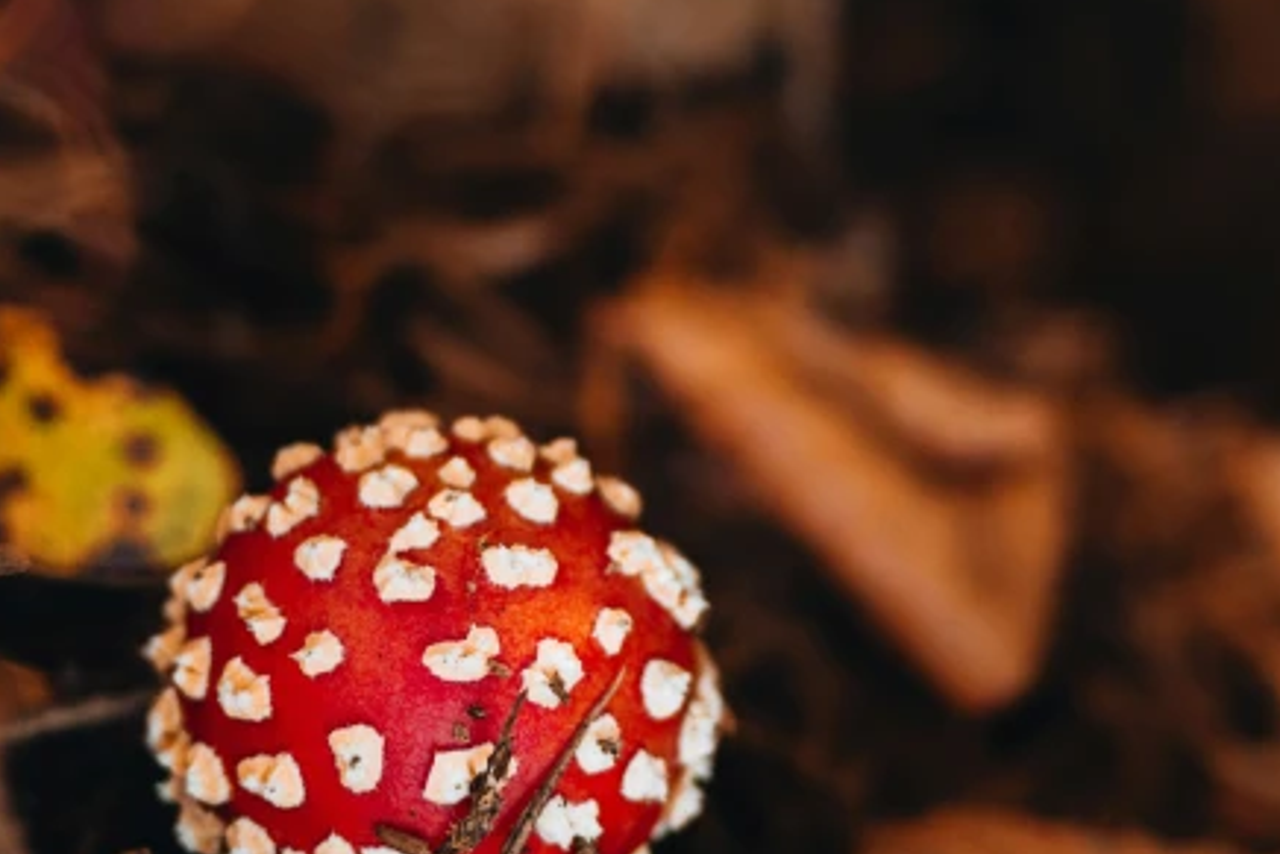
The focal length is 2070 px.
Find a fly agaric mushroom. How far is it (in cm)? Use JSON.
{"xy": [433, 682], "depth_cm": 14.7}
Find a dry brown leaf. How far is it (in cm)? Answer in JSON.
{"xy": [879, 468], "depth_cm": 20.7}
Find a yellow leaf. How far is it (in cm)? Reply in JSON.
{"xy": [71, 456], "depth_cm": 17.5}
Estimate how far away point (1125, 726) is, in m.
0.195
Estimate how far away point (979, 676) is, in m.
0.194
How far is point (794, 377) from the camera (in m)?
0.213
